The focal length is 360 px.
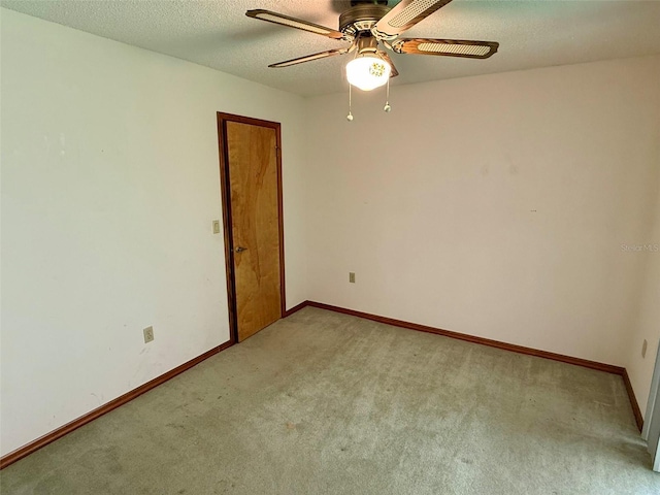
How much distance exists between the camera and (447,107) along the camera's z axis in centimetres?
309

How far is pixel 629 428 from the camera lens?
7.20 ft

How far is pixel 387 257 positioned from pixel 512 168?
136 cm

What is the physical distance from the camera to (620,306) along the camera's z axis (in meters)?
2.71

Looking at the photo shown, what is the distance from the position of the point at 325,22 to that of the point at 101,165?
1.55 meters

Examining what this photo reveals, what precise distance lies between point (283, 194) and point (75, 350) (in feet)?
7.14

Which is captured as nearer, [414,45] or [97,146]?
[414,45]

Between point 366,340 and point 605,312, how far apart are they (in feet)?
6.22

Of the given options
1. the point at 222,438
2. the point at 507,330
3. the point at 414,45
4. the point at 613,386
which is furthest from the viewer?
the point at 507,330

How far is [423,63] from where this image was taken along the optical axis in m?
2.59

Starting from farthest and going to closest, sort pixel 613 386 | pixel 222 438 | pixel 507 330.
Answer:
pixel 507 330 → pixel 613 386 → pixel 222 438

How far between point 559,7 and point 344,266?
9.02 feet

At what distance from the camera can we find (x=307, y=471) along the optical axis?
1.89 metres

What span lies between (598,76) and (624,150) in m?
0.54

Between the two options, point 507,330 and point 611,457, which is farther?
point 507,330

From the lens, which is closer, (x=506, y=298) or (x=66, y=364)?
(x=66, y=364)

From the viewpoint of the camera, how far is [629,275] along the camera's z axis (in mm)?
2639

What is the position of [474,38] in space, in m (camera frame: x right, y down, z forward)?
(0.81, -1.17, 2.03)

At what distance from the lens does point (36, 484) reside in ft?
5.98

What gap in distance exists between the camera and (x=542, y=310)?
2.98m

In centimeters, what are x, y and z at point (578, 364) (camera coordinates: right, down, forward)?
(198, 94, 290)

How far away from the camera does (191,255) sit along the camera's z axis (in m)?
2.83

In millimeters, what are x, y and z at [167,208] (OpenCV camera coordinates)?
(-1169, -278, 2613)
